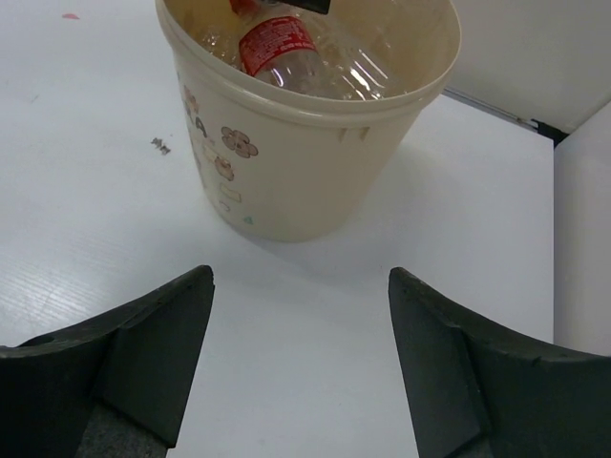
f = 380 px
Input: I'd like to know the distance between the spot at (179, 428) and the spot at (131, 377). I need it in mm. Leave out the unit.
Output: 42
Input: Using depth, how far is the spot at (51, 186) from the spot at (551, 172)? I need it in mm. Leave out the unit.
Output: 712
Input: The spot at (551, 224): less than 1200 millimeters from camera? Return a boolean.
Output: true
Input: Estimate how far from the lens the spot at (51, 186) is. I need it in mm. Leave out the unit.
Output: 427
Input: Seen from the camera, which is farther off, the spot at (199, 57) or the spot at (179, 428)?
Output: spot at (199, 57)
